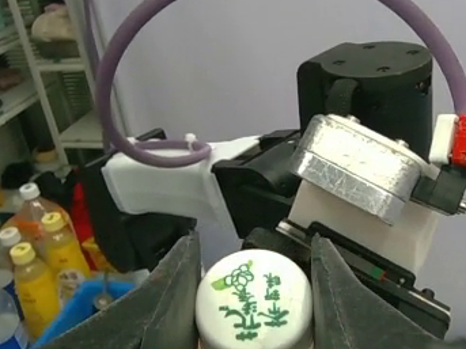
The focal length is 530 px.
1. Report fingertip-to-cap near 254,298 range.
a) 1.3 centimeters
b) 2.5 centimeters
b
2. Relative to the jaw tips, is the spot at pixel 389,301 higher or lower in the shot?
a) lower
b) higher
a
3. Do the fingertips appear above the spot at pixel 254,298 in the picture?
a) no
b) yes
b
